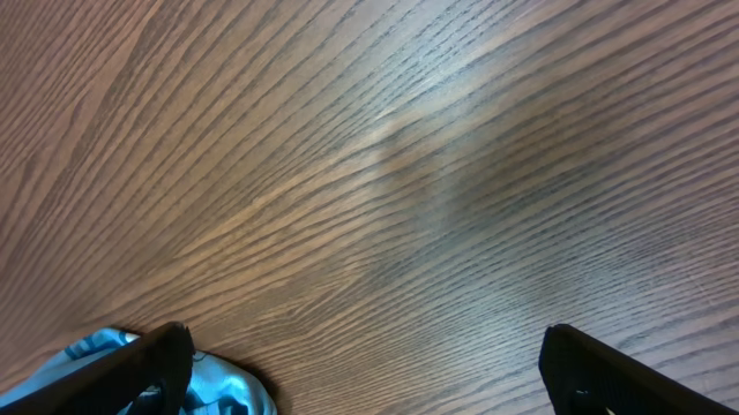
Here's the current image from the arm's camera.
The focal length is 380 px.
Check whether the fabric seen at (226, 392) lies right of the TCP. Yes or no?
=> no
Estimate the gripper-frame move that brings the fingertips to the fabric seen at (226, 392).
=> left 104 mm / down 171 mm / forward 122 mm
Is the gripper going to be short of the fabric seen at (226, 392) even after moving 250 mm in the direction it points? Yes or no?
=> no
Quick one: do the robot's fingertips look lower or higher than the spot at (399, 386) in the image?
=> higher
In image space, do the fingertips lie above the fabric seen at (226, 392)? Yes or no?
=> yes
